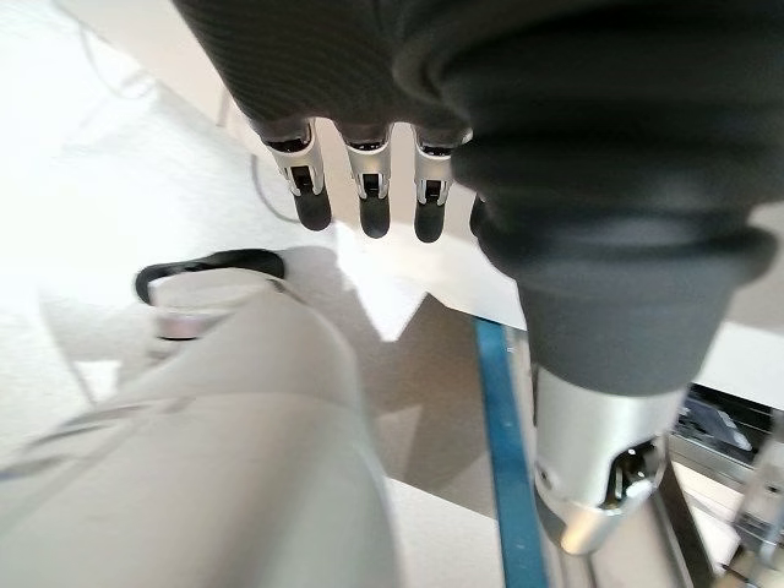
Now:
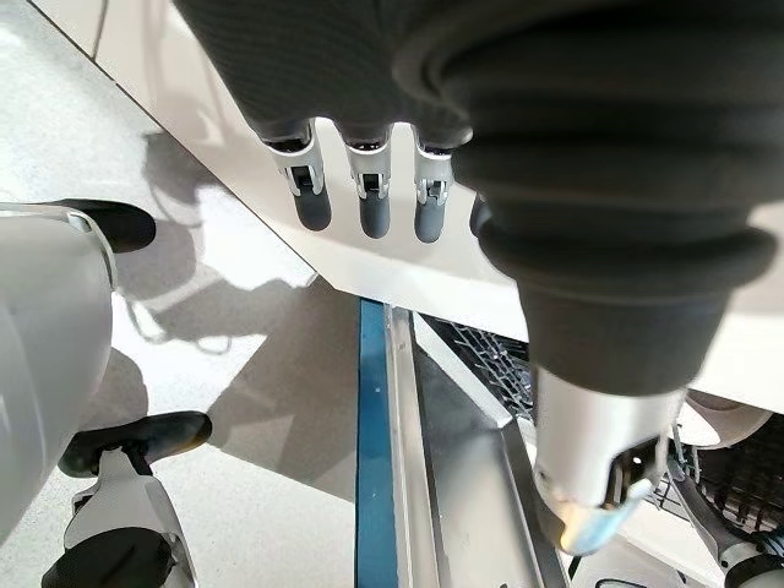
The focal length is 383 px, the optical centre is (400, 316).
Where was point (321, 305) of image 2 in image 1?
[433, 322]
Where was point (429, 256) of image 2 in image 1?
hidden
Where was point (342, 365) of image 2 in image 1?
[458, 377]
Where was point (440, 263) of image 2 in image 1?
hidden
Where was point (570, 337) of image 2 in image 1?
on the gripper
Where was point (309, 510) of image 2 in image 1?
[436, 518]
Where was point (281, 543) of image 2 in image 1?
[412, 549]
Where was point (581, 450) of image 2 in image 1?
on the gripper
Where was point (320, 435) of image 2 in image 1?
[441, 446]
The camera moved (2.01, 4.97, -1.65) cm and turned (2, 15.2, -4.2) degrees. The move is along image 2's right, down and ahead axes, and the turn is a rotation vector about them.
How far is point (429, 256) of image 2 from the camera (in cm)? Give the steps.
Same point in image 1: hidden, so can't triangulate
Depth ≈ 33.3 cm
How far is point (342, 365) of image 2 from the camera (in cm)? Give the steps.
Same point in image 1: (458, 377)
Lens distortion: small
With the camera's turn undone = (458, 377) rotated by (-2, -15.2, 4.2) degrees = (351, 391)
Shift in y = 391 - 365 = 26 px
Pixels from centre = 391 - 316 = 75 px
Depth = (focal length * move down - pixels from centre * move ahead) / shift = (383 * 4.97 - 75 * (-1.65)) / 26 = (1903.51 - (-123.75)) / 26 = 2027.26 / 26 = 78.0 cm
